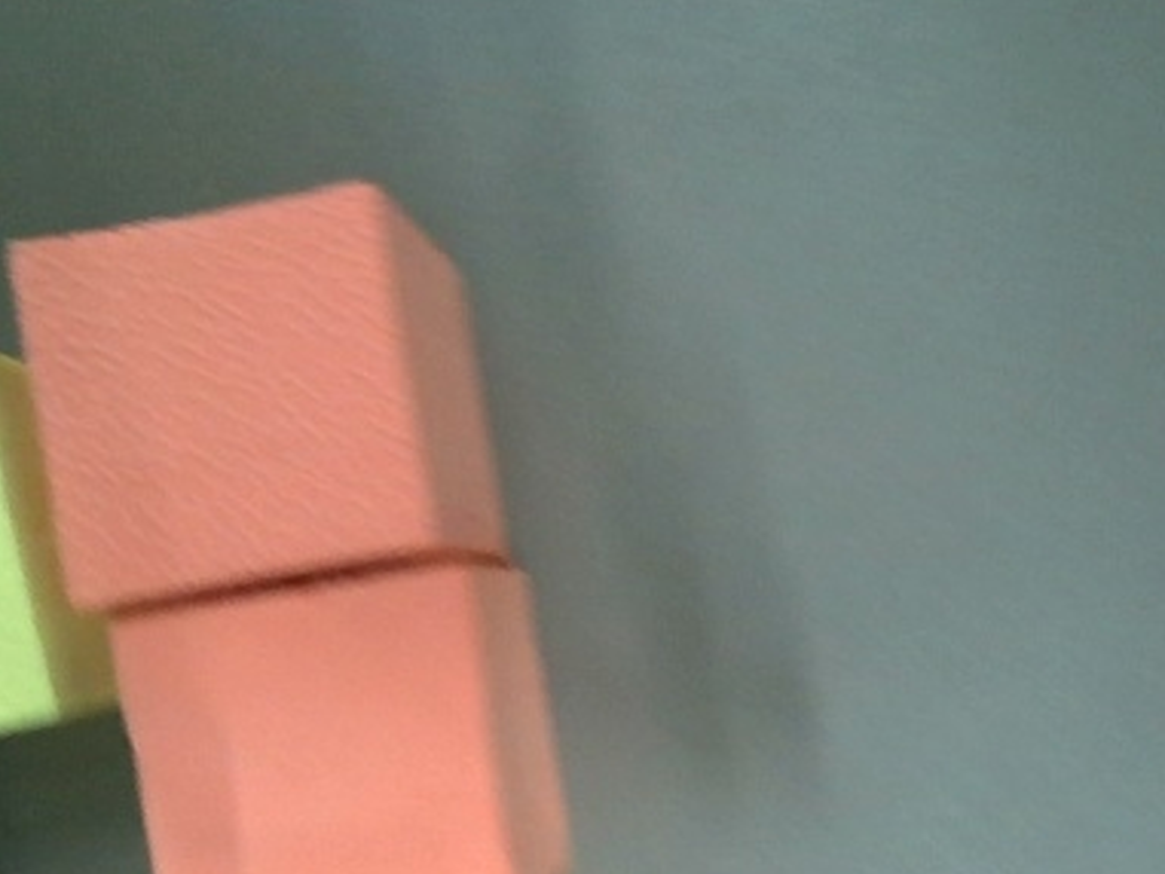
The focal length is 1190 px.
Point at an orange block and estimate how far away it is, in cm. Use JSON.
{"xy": [252, 374], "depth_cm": 18.1}
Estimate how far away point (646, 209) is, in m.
0.242
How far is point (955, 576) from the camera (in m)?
0.241
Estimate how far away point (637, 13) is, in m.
0.242
